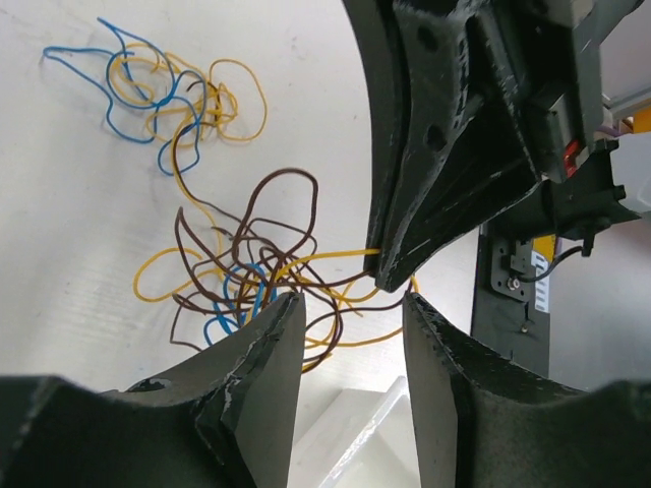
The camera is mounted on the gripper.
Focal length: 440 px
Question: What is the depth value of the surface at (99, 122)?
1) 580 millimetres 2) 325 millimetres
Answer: 2) 325 millimetres

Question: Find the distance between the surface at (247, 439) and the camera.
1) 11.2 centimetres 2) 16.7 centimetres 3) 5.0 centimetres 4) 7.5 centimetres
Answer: 4) 7.5 centimetres

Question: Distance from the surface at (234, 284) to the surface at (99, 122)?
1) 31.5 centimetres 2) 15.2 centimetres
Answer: 2) 15.2 centimetres

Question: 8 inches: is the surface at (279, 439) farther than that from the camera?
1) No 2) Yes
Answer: 1) No

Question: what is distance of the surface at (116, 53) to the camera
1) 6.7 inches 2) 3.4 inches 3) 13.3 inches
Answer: 3) 13.3 inches

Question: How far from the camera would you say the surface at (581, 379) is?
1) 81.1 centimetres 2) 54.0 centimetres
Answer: 2) 54.0 centimetres

